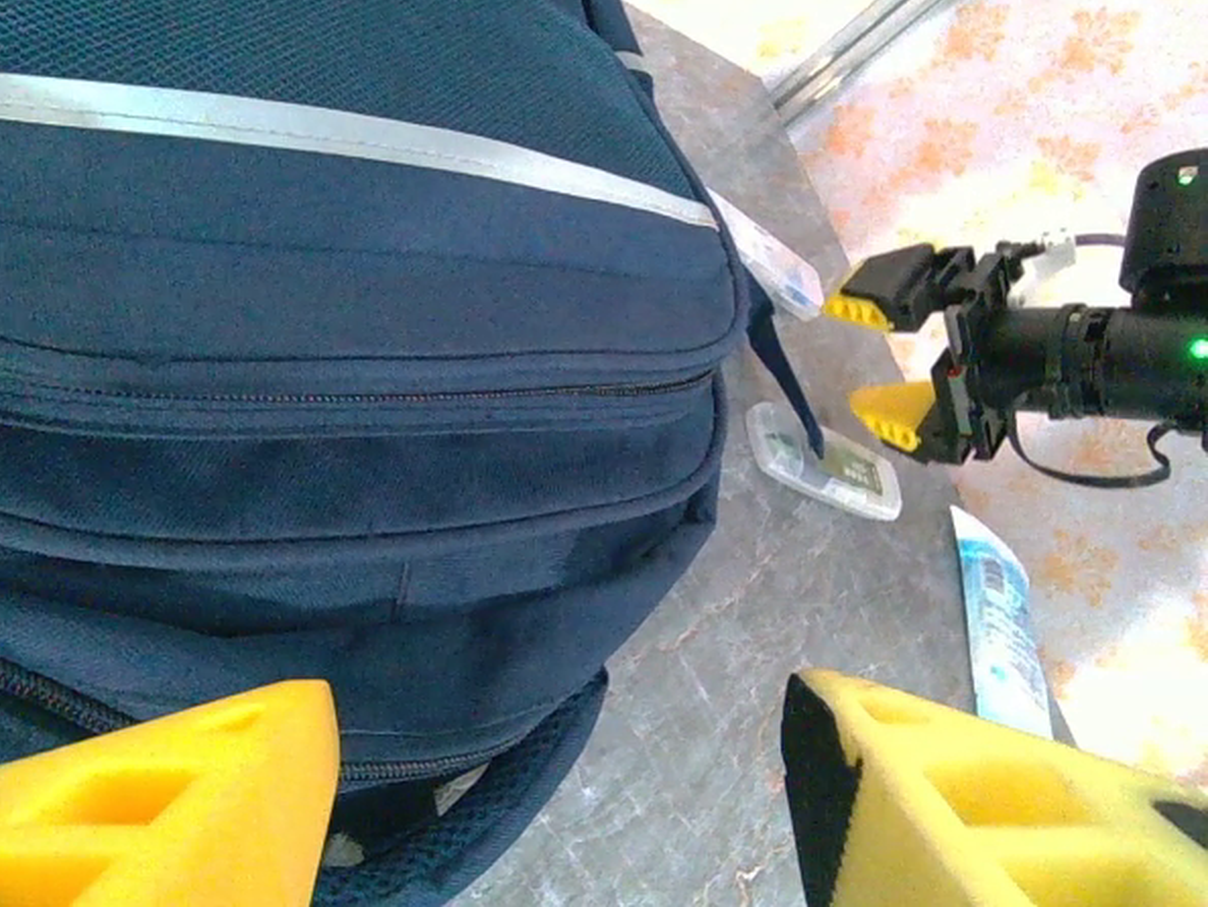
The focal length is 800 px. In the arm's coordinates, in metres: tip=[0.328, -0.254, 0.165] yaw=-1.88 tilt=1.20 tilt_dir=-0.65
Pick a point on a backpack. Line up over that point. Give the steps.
Backpack: at (334, 295)
Spot straight below the gripper: (142, 850)
Error right in the image ≈ -0.020 m (measured in the arm's xy plane; from this camera angle, the point appears right of the landing spot)
Error up in the image ≈ 0.091 m
Image right, in the arm's axes = (cos(yaw), sin(yaw)) = (cos(-1.88), sin(-1.88)) = (-0.304, -0.953)
Image up, in the arm's axes = (-sin(yaw), cos(yaw)) = (0.953, -0.304)
Move = error right × image right + error up × image up = -0.020 × (-0.304, -0.953) + 0.091 × (0.953, -0.304) = (0.093, -0.009) m
New position = tip + move = (0.328, -0.254) + (0.093, -0.009) = (0.421, -0.263) m
Length of the move = √(0.093² + (-0.009)²) = 0.093 m
Lined up before the move (within 0.02 m)? 0.093 ≥ 0.02, so no
